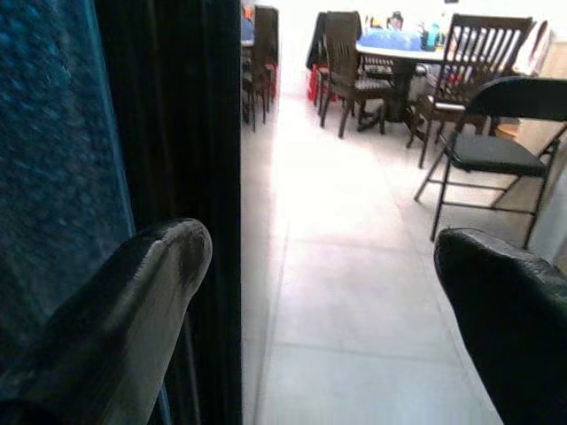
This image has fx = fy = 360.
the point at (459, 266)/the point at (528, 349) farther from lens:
the point at (459, 266)
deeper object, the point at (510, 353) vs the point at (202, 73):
the point at (202, 73)
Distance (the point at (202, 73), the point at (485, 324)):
18.8cm
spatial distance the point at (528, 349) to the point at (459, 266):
2.7cm
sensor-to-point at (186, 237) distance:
8.8cm
